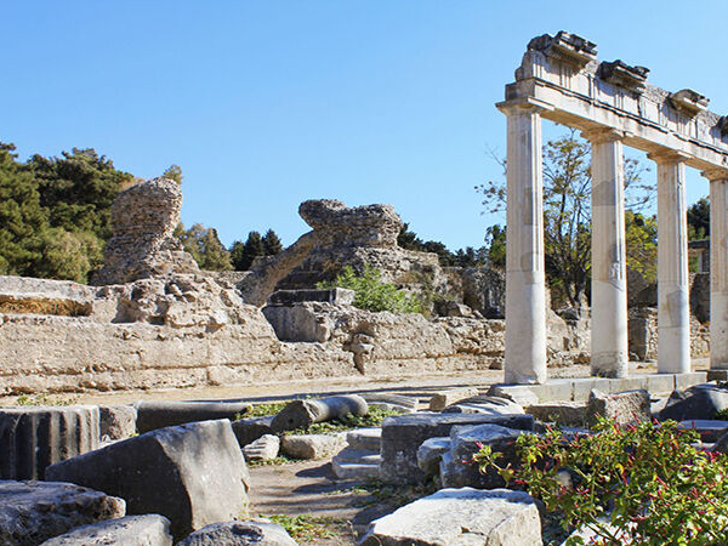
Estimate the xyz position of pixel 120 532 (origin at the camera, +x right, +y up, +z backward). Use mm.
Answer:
(-938, -1003, -2998)

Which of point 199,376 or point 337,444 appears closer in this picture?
point 337,444

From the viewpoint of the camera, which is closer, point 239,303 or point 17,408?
point 17,408

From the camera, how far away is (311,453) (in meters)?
6.24

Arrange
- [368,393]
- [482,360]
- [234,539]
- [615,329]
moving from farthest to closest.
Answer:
1. [482,360]
2. [615,329]
3. [368,393]
4. [234,539]

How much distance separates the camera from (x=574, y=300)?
25547 millimetres

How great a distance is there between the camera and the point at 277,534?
3.12m

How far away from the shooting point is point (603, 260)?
11.9m

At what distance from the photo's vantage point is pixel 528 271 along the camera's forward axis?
10.5m

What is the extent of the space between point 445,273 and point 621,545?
19858 mm

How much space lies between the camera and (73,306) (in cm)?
1080

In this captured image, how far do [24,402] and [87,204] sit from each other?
114 feet

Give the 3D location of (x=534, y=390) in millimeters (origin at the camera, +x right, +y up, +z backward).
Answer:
(2327, -1599, -10152)

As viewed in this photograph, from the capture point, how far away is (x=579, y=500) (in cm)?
286

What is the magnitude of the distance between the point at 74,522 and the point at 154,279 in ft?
29.1

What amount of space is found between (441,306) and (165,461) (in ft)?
58.1

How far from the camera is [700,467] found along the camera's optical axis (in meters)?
2.90

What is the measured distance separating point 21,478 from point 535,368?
7.38 m

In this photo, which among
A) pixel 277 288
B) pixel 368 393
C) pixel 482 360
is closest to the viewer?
pixel 368 393

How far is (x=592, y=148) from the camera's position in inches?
494

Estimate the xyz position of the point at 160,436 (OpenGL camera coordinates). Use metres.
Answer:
(-1.00, -0.81, -3.82)

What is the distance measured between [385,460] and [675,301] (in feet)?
32.9

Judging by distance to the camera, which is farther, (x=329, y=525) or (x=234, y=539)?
(x=329, y=525)
